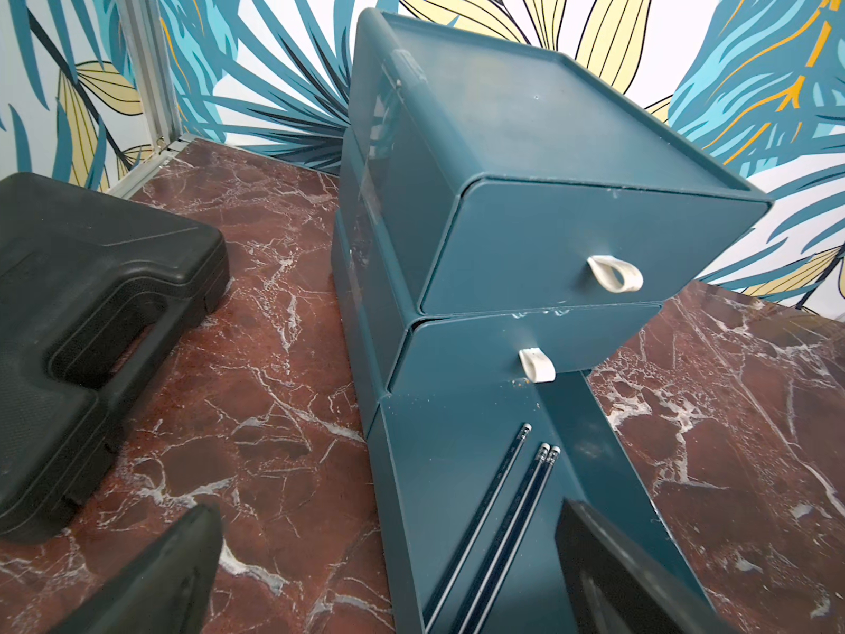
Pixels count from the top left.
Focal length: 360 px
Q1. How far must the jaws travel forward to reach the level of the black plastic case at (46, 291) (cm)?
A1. 15.9 centimetres

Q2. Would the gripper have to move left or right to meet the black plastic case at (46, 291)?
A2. Left

